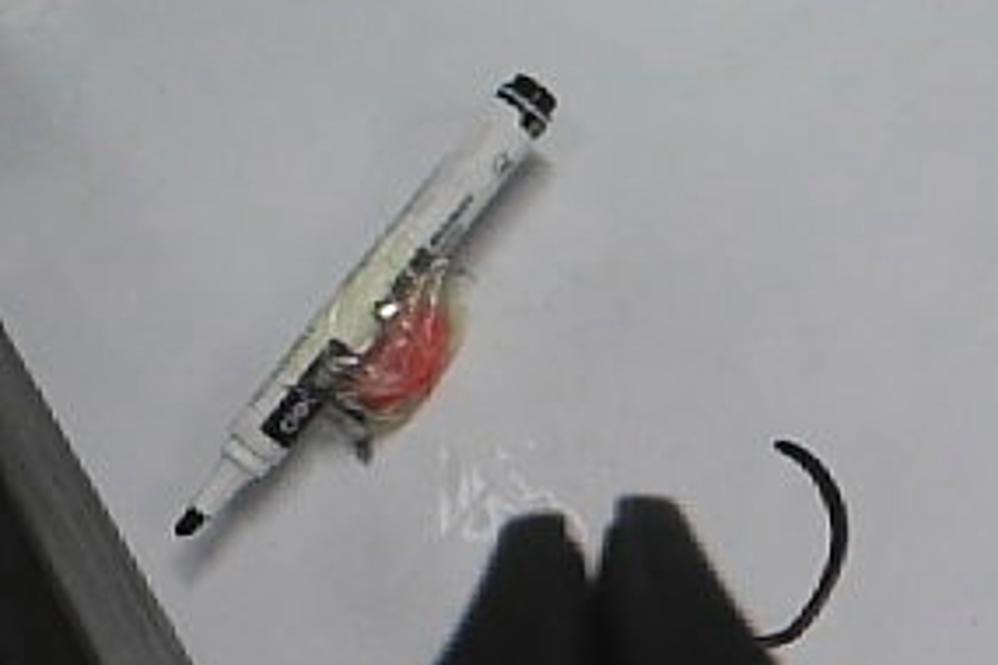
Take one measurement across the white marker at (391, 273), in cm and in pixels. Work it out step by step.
True span ~ 14.0 cm
Endpoints: (178, 535), (544, 87)
Span in the image = sqrt((544 - 178)**2 + (535 - 87)**2) = 578 px
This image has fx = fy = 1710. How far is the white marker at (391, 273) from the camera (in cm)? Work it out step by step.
Depth = focal length * true span / span in the image = 1710 * 14.0 / 578 = 41.4 cm
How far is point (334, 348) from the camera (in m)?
0.412
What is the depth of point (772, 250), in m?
0.403
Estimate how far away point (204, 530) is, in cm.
43.1
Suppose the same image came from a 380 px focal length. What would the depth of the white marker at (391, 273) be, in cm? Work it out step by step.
Depth = focal length * true span / span in the image = 380 * 14.0 / 578 = 9.2 cm
